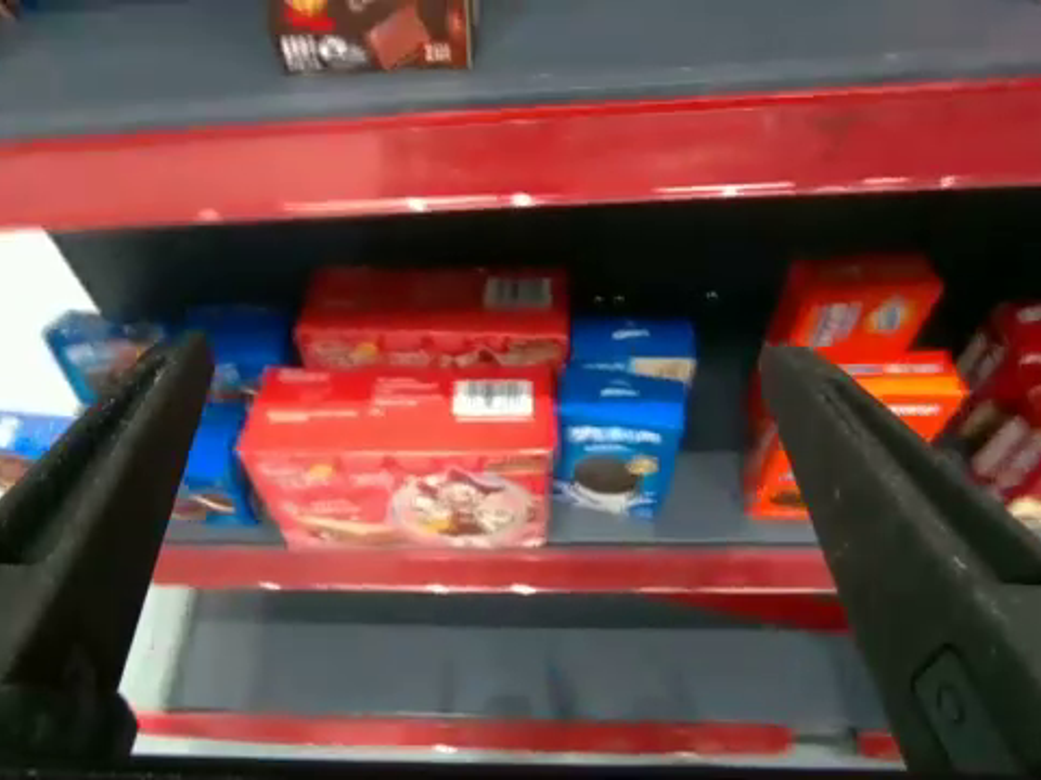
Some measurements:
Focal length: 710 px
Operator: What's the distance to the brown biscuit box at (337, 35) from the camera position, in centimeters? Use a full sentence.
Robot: The distance from the camera to the brown biscuit box at (337, 35) is 31.4 cm.
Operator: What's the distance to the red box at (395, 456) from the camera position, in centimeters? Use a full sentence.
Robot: The distance from the camera to the red box at (395, 456) is 53.2 cm.
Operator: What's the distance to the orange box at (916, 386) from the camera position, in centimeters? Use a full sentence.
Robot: The distance from the camera to the orange box at (916, 386) is 49.8 cm.
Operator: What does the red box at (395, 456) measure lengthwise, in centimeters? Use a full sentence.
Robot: End to end, the red box at (395, 456) spans about 23.9 cm.
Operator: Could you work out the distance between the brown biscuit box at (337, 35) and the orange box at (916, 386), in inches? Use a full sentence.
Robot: A string stretched from the brown biscuit box at (337, 35) to the orange box at (916, 386) would measure 18.0 in.
